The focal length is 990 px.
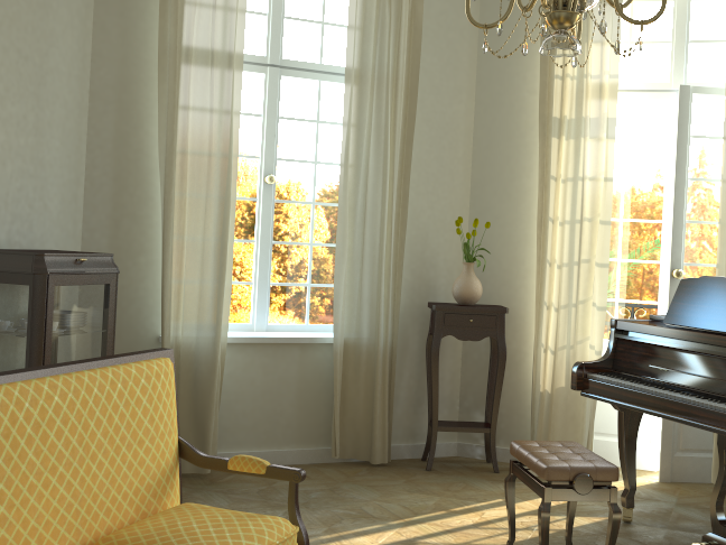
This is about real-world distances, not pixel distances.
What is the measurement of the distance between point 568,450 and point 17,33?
3.70 metres

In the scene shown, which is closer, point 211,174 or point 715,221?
point 211,174

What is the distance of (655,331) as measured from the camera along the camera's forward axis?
5.29 m

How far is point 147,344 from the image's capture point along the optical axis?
6.35 meters

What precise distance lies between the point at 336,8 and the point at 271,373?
8.59 ft

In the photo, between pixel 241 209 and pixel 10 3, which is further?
pixel 241 209

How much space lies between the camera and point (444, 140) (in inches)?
279

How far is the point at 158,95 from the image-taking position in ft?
20.1

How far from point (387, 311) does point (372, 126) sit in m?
1.25

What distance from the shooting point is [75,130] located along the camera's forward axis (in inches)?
237

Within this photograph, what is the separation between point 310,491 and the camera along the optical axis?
19.9 feet

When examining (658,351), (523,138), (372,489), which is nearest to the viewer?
(658,351)

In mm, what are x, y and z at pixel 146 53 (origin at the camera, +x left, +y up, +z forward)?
(1355, 1372, 6244)

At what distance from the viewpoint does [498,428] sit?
713 cm

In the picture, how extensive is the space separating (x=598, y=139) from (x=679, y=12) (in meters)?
1.14

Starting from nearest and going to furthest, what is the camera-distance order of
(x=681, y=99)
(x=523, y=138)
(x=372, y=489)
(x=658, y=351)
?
(x=658, y=351)
(x=372, y=489)
(x=681, y=99)
(x=523, y=138)

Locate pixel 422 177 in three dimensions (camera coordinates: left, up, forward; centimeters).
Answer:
(-43, 67, 703)

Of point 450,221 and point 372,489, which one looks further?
point 450,221

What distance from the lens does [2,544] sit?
286cm

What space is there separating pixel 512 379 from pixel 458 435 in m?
0.58

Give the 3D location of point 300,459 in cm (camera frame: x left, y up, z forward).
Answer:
(42, -125, 676)

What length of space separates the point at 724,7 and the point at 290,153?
320 cm

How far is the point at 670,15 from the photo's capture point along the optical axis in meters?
6.93
